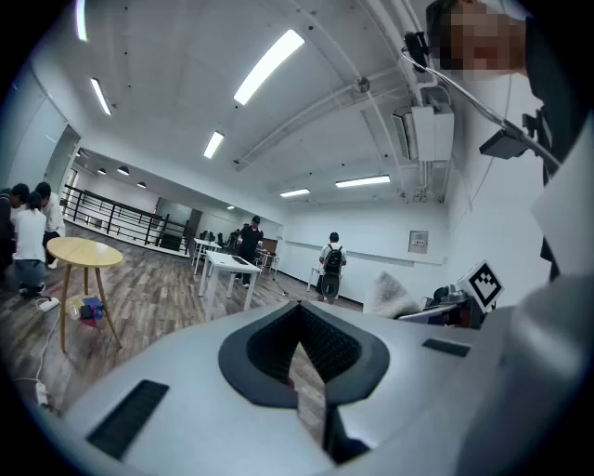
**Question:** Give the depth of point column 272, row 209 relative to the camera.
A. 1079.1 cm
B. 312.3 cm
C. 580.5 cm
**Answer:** C

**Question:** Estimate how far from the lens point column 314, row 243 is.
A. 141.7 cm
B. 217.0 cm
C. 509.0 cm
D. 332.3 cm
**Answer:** C

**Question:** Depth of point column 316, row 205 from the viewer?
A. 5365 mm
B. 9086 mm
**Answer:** A

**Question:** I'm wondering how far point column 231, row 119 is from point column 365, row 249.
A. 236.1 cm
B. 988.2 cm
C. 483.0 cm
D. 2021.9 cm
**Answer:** C

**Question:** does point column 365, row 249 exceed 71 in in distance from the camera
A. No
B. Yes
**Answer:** B

